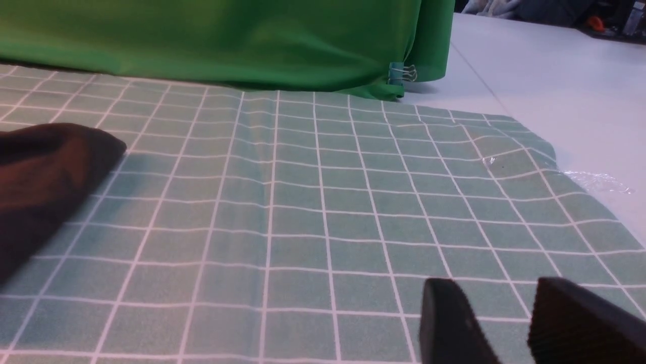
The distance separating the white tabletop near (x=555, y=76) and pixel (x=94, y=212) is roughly 82.6 cm.
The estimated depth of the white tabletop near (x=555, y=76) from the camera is 87.4 cm.
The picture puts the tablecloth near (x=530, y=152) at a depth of 57.3 cm.
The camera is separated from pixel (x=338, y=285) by 35.5 cm.
